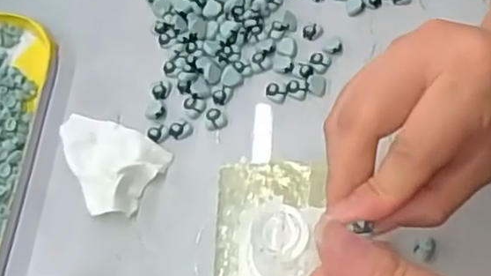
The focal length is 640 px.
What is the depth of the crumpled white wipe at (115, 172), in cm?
36.4
